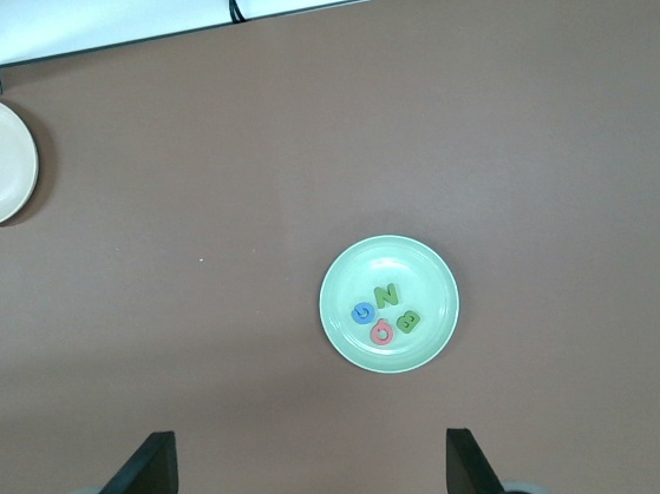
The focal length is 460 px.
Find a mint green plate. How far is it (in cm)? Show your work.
Position in the image: (390, 300)
Edges: (319, 304), (458, 304)
Apparent size = 458 - 319 = 139 px
True size ≈ 20.0 cm
Depth = focal length × true size / apparent size = 460 × 20.0 / 139 = 66.2 cm
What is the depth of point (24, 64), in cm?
70.2
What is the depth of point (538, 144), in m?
0.65
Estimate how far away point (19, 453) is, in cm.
72.7
